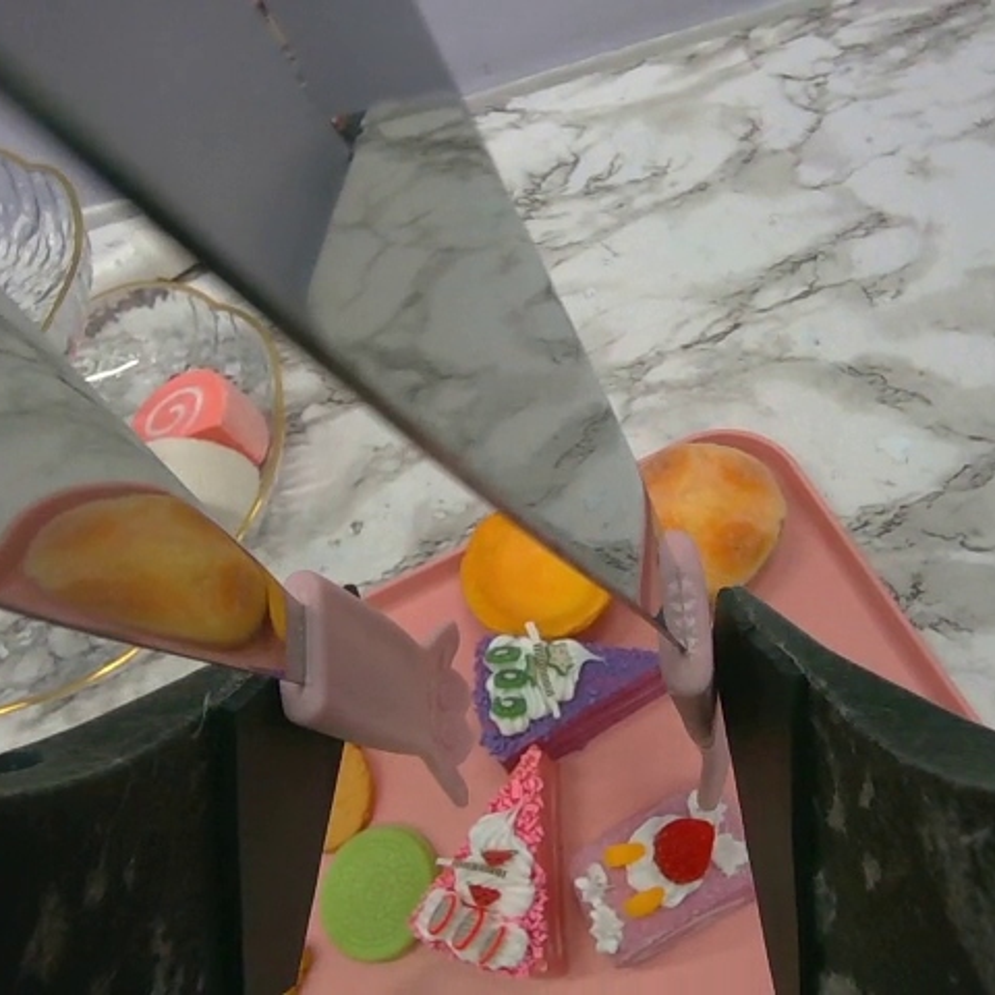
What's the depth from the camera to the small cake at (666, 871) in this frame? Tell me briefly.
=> Roughly 23.3 cm.
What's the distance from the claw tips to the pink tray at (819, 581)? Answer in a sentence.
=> Distance is 19.8 cm.
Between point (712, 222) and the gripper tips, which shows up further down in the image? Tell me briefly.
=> The gripper tips are further down in the image.
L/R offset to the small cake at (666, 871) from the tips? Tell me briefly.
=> Approximately 3.2 cm to the right.
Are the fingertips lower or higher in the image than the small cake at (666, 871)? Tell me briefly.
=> The fingertips are higher in the image.
